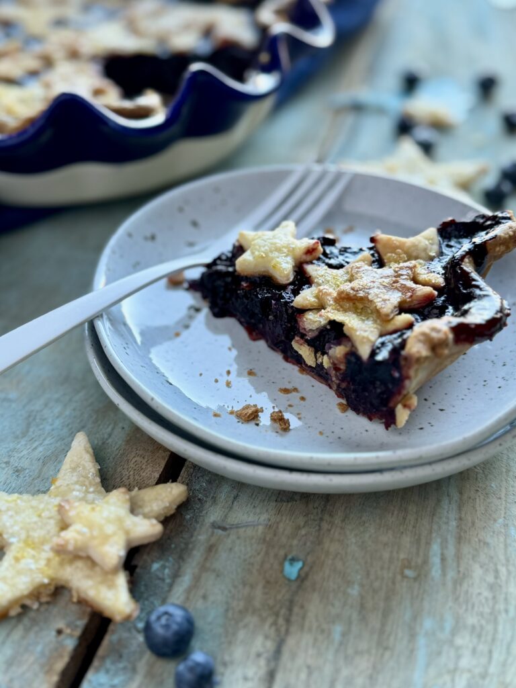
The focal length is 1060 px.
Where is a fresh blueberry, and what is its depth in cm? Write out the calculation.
Pixel: (168, 630)
Edges: (158, 655), (179, 605)
Apparent size = √((179 − 158)² + (655 − 605)²) = 54 px
Real size ≈ 1.5 cm
Depth = focal length × real size / apparent size = 1060 × 1.5 / 54 = 29.4 cm
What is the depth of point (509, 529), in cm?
32.9
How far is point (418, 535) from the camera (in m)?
0.325
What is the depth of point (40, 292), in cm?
43.7
